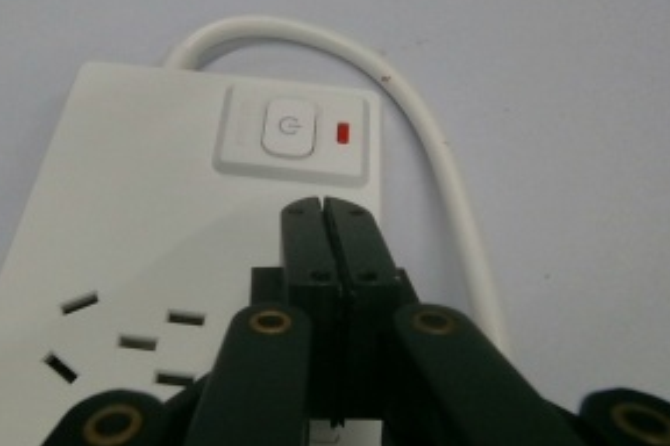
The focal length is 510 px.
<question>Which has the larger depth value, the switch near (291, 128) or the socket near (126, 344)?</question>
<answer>the switch</answer>
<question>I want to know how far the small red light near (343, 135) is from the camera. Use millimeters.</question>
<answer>around 130 mm</answer>
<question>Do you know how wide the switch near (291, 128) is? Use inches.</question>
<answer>around 0.5 in</answer>
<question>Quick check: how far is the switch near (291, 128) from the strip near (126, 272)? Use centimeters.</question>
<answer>around 5.4 cm</answer>
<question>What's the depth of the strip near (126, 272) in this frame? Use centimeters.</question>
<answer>around 11.2 cm</answer>
